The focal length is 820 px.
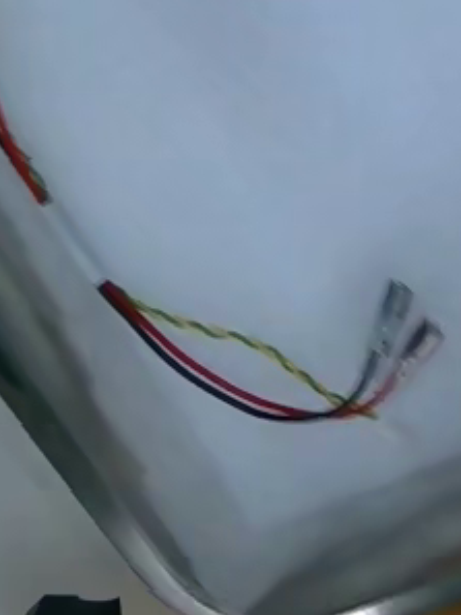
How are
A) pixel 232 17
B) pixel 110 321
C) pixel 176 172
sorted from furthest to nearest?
1. pixel 110 321
2. pixel 176 172
3. pixel 232 17

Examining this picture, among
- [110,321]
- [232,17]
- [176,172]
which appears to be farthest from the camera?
[110,321]

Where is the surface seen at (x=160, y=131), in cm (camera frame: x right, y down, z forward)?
(-1.7, -4.2, 19.4)

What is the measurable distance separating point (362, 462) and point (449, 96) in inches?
3.88

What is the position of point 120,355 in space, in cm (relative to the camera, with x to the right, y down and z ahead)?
(-2.8, 1.2, 22.2)

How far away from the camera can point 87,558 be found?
0.919ft

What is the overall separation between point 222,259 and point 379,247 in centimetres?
3.9

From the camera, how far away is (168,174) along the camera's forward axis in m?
0.198

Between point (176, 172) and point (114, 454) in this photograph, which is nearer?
point (176, 172)

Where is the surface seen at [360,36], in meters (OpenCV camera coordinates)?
(0.028, -0.058, 0.170)

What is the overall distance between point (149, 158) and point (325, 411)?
78mm

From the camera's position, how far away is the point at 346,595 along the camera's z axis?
8.44 inches

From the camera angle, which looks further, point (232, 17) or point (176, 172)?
point (176, 172)

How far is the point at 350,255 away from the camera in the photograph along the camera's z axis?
19.2cm

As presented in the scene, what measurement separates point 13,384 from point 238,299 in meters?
0.059

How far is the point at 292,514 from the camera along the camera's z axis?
23.1cm

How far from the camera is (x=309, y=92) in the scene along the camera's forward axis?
179 millimetres

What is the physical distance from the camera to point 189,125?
191 millimetres

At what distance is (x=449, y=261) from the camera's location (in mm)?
186

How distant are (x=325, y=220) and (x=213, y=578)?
10.3 centimetres

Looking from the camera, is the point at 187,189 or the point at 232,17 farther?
the point at 187,189

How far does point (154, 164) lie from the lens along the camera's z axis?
198 mm

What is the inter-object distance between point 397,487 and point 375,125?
98 millimetres
